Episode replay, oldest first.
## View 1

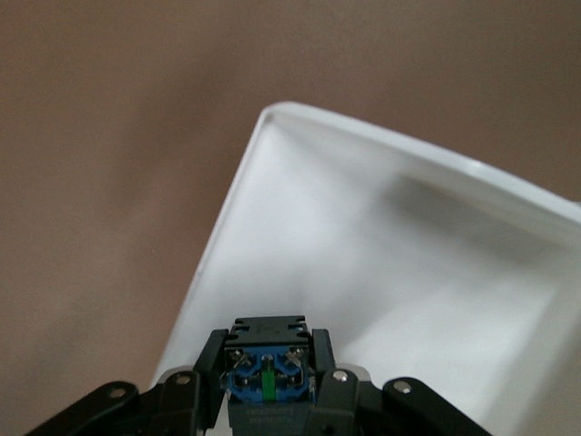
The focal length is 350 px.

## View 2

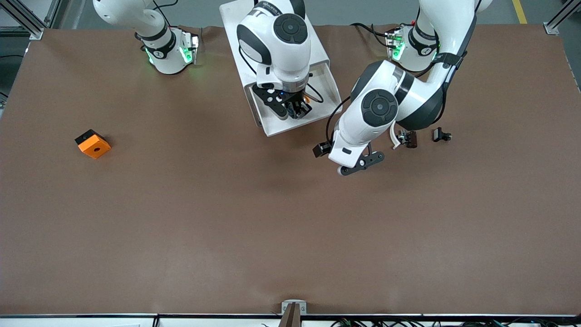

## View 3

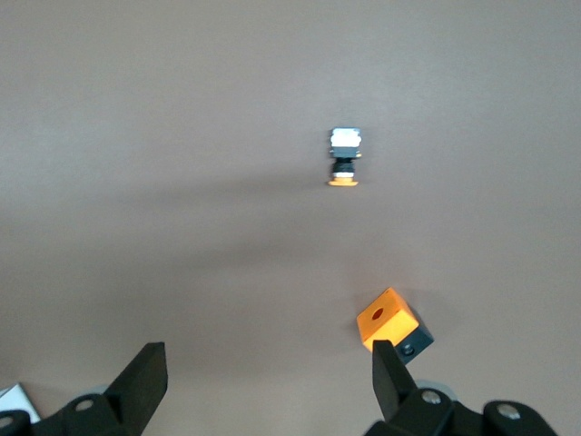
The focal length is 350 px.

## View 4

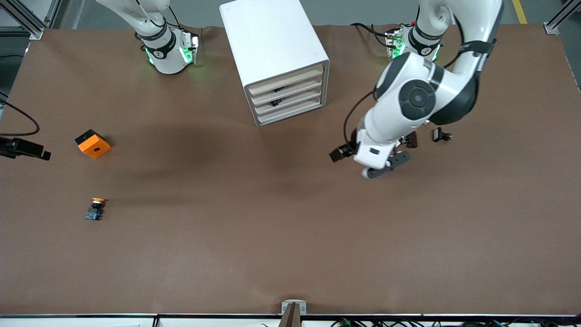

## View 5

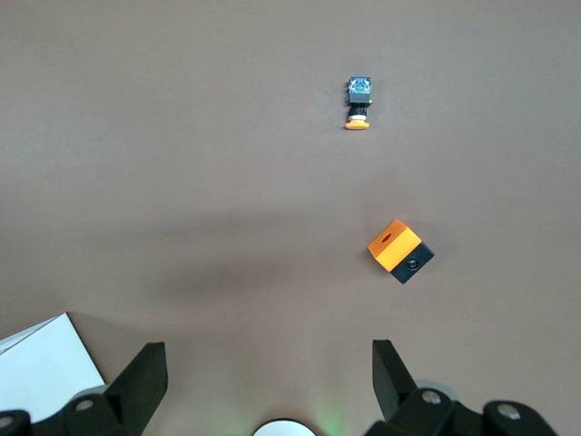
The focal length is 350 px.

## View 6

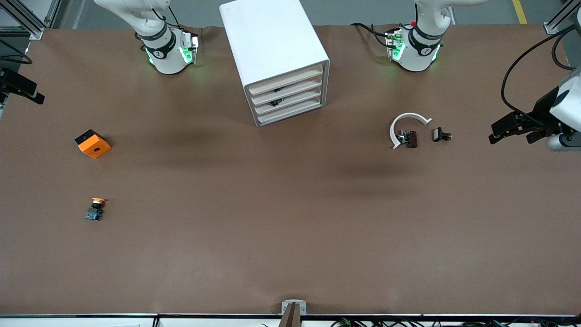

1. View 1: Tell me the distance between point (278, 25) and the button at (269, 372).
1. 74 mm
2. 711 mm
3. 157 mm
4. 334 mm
4
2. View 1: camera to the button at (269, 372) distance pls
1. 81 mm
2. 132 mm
2
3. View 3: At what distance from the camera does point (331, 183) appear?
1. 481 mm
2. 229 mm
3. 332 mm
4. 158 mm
1
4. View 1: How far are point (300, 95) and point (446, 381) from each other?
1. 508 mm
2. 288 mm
2
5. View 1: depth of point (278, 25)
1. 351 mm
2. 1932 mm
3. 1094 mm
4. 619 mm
1
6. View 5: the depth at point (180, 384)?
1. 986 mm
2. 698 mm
2
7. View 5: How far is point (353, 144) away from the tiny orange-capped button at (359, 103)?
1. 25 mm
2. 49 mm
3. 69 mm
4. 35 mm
3
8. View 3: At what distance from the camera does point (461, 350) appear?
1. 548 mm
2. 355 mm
1
